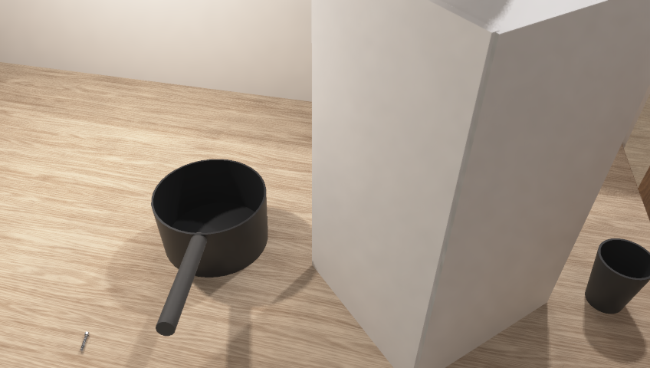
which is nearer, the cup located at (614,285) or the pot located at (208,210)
cup

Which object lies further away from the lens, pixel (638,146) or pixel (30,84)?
pixel (638,146)

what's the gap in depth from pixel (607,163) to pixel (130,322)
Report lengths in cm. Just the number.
13.9

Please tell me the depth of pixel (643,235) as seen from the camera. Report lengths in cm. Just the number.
87.4

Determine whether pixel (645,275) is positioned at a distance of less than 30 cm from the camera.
no

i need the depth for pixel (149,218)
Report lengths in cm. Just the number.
88.7

